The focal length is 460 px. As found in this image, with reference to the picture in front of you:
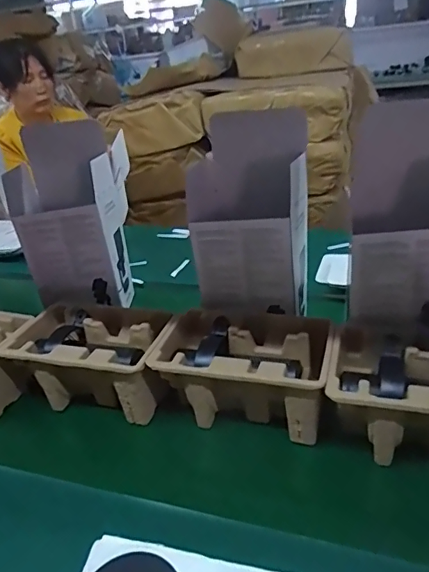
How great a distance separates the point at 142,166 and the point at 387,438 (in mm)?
1604

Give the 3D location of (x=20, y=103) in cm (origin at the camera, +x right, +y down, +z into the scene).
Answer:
(-66.1, -62.0, 156.2)

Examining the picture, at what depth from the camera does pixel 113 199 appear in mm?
865

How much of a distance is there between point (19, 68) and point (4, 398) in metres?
1.313

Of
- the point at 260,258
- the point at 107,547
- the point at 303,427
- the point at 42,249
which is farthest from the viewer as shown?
the point at 42,249

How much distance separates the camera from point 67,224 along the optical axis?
813 millimetres

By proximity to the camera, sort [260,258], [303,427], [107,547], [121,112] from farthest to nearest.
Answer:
[121,112]
[260,258]
[303,427]
[107,547]

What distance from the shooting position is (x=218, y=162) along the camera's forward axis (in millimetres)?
716

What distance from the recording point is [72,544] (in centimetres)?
51.5

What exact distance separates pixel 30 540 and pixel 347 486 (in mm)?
399

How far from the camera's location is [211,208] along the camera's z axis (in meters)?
0.743

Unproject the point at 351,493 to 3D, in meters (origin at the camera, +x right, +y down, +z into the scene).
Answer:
(0.184, 0.280, 0.619)

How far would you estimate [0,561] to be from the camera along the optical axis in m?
0.516

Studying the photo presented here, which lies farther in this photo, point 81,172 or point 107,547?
point 81,172

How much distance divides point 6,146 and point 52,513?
4.567 feet

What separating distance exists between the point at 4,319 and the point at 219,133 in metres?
0.447

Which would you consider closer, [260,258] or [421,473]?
[421,473]

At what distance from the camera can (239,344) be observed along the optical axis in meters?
0.628

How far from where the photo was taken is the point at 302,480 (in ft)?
2.002

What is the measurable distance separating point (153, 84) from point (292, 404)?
1.971 metres

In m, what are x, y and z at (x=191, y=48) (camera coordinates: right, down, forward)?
(-0.128, -1.297, 2.511)

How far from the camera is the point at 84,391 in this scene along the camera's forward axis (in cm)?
69.6

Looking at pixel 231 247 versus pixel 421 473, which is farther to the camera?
pixel 231 247
